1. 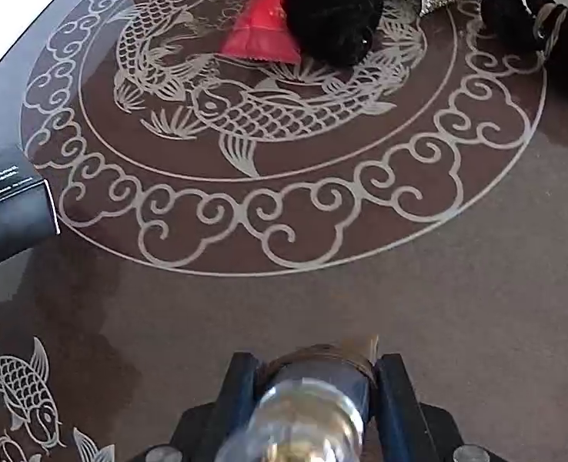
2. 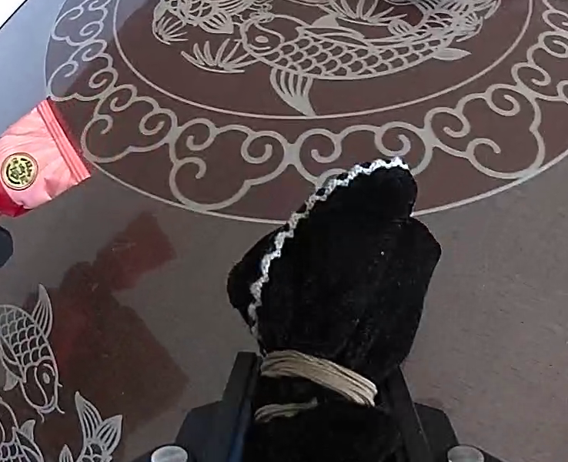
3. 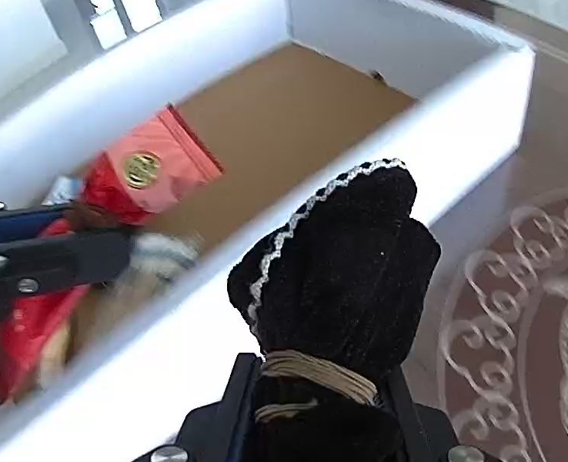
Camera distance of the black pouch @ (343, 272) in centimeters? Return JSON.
{"result_cm": 10.1}

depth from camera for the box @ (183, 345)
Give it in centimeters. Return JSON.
{"result_cm": 22.3}

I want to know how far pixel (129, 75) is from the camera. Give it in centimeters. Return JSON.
{"result_cm": 46.2}

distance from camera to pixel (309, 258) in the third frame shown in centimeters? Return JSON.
{"result_cm": 10.5}

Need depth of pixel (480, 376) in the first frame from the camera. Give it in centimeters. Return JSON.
{"result_cm": 18.7}

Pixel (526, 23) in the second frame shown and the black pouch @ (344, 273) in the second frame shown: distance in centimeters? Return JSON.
{"result_cm": 20.3}

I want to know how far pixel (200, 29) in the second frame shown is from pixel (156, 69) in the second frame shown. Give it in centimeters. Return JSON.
{"result_cm": 3.5}

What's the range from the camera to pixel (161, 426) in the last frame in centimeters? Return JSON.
{"result_cm": 24.5}

